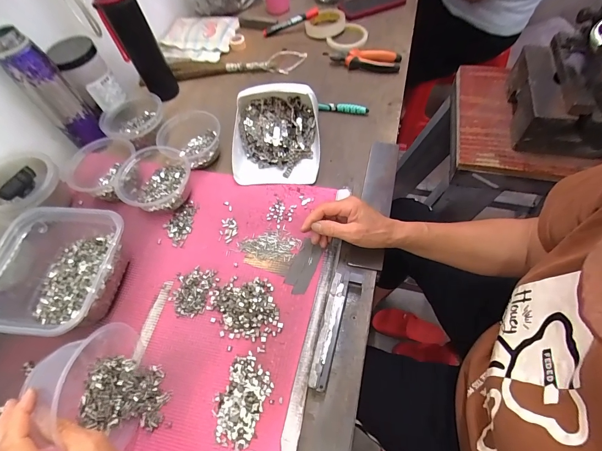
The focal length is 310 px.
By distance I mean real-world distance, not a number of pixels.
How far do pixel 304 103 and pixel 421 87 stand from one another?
35.85 inches

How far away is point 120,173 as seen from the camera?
518 millimetres

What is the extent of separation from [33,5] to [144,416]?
713 millimetres

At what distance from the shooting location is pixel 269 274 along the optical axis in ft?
1.498

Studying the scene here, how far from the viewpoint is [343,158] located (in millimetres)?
566

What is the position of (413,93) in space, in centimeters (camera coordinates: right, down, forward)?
(46.8, -55.1, 129.7)

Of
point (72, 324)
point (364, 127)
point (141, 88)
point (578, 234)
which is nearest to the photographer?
point (578, 234)

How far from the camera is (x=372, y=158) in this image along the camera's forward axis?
1.803 ft

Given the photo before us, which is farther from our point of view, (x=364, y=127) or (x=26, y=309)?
(x=364, y=127)

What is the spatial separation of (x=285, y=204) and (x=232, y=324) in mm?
203

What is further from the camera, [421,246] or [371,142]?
[371,142]

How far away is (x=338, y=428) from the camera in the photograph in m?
0.367

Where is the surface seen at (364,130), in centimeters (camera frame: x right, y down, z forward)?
(12.1, -18.1, 59.5)

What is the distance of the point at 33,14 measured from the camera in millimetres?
571

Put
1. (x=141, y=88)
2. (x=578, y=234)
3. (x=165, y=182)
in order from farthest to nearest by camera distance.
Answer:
(x=141, y=88) > (x=165, y=182) > (x=578, y=234)

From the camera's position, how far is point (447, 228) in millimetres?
440

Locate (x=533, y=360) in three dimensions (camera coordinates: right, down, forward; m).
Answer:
(0.221, 0.129, 0.297)

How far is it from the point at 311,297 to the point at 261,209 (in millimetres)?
170

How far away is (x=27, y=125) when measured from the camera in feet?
1.811

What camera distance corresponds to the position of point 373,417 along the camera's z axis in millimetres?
556

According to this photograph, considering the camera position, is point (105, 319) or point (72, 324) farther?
point (105, 319)

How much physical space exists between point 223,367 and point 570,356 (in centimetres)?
36.1

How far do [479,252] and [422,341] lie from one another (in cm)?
69.3
